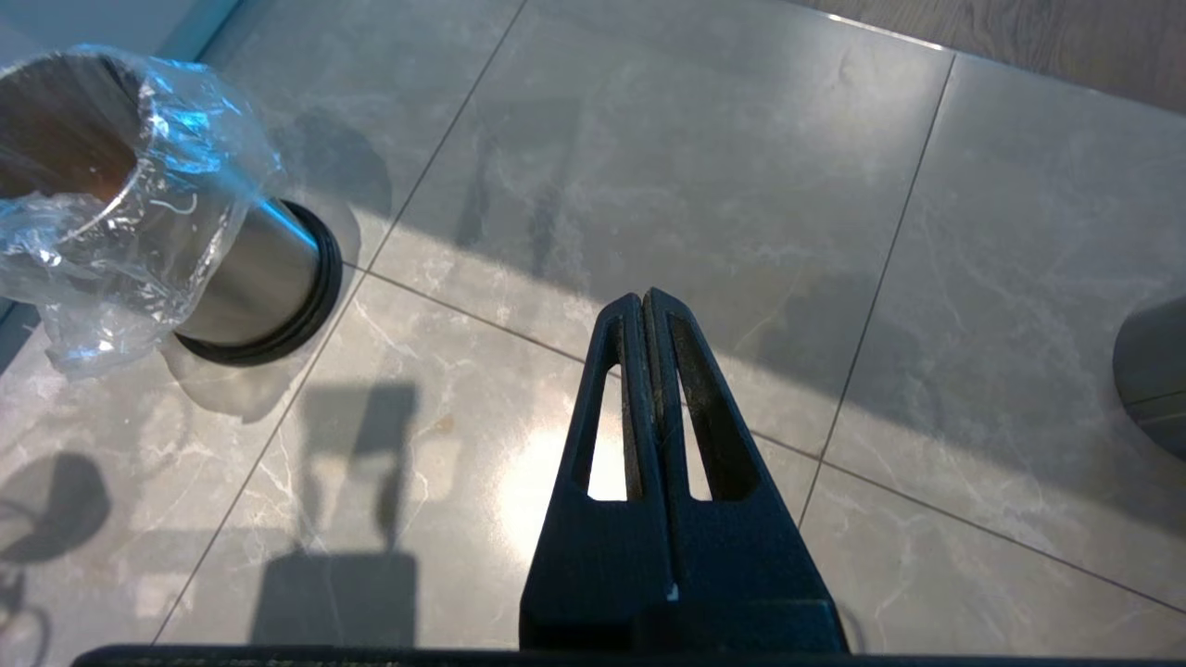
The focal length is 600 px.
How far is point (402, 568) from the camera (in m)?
0.64
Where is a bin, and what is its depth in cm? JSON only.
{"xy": [140, 204], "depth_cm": 46.1}
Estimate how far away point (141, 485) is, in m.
0.68
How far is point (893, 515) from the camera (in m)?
0.62
